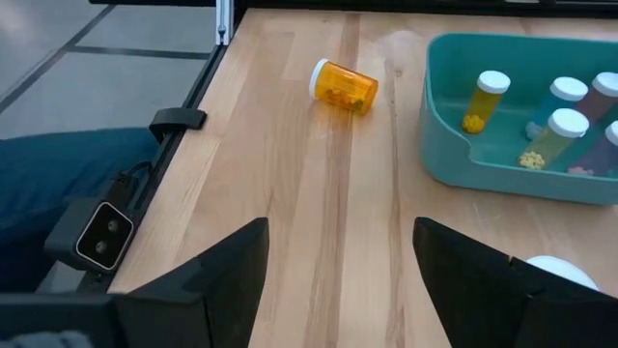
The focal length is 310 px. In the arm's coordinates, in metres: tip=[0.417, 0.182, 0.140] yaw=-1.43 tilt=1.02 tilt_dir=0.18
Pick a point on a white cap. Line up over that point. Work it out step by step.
White cap: pixel (567, 122)
Spot straight below the gripper: (338, 325)
Error right in the image ≈ 0.190 m
Error up in the image ≈ 0.135 m
Image right, in the arm's axes = (cos(yaw), sin(yaw)) = (cos(-1.43), sin(-1.43)) = (0.140, -0.990)
Image up, in the arm's axes = (-sin(yaw), cos(yaw)) = (0.990, 0.140)
Move = error right × image right + error up × image up = 0.190 × (0.140, -0.990) + 0.135 × (0.990, 0.140) = (0.160, -0.169) m
Target = tip + move = (0.417, 0.182) + (0.160, -0.169) = (0.577, 0.013) m
Length of the move = √(0.160² + (-0.169)²) = 0.233 m
Lined up already (within 0.02 m)? 0.233 ≥ 0.02, so no
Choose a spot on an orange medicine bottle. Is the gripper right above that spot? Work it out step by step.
Orange medicine bottle: pixel (342, 87)
Spot straight below the gripper: (338, 325)
Error right in the image ≈ 0.016 m
Error up in the image ≈ 0.231 m
Image right, in the arm's axes = (cos(yaw), sin(yaw)) = (cos(-1.43), sin(-1.43)) = (0.140, -0.990)
Image up, in the arm's axes = (-sin(yaw), cos(yaw)) = (0.990, 0.140)
Move = error right × image right + error up × image up = 0.016 × (0.140, -0.990) + 0.231 × (0.990, 0.140) = (0.231, 0.017) m
Target = tip + move = (0.417, 0.182) + (0.231, 0.017) = (0.648, 0.199) m
Length of the move = √(0.231² + 0.017²) = 0.232 m
Lined up (within 0.02 m)? 0.232 ≥ 0.02, so no
